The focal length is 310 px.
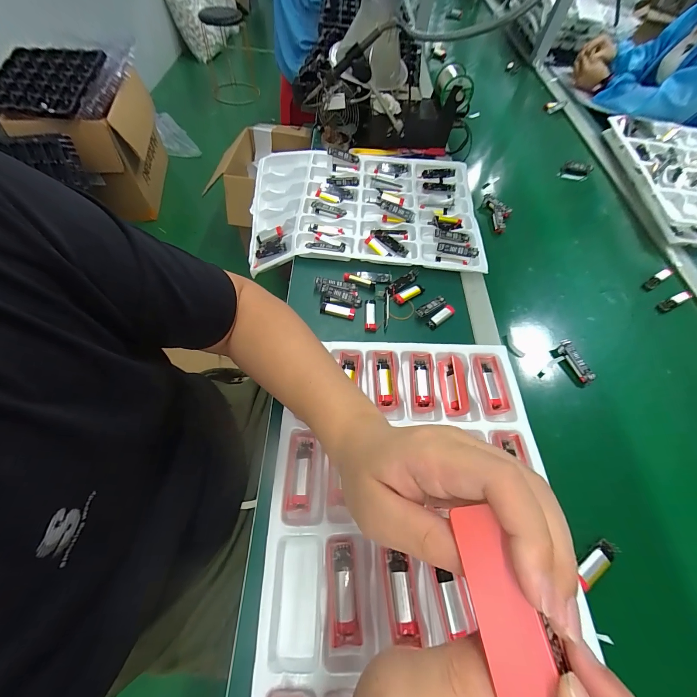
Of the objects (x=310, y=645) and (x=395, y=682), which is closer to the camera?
(x=395, y=682)

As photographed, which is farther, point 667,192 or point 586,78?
point 586,78

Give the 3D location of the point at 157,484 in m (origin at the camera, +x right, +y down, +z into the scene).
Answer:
(-0.181, 0.129, 0.292)

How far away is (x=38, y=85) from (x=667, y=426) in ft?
7.880

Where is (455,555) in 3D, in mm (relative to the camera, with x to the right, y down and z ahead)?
(48, 92, 137)

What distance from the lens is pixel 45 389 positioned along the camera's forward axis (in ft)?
0.583

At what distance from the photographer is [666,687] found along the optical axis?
0.367m

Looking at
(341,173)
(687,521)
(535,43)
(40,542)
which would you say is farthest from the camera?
(535,43)

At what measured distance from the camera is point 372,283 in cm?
51.2

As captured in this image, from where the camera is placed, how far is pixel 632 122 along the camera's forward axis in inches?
33.74

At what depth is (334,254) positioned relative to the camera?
0.538 metres

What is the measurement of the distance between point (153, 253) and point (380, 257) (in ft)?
1.203

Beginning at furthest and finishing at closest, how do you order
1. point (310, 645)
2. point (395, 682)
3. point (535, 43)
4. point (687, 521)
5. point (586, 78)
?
point (535, 43) > point (586, 78) > point (687, 521) > point (310, 645) > point (395, 682)

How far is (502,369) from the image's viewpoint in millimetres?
438

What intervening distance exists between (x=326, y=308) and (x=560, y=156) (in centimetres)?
109.0

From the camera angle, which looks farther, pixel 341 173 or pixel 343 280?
pixel 341 173

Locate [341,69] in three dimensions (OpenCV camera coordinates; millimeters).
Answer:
(-14, -572, 633)

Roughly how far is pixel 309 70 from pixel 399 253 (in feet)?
2.385

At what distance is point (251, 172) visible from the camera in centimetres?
151.3

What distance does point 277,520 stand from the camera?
32.2 cm

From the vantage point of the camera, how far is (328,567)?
1.002 feet

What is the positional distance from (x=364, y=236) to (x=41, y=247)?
1.518 feet

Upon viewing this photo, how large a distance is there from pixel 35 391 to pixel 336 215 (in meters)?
0.532
